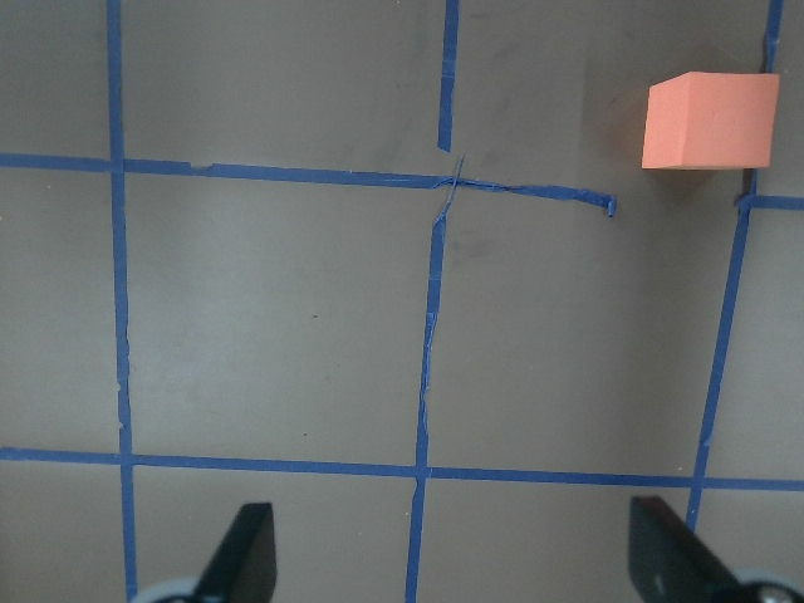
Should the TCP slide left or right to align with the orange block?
Right.
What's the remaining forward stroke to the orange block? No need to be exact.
24 centimeters.
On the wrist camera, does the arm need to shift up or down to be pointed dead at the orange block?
Up.
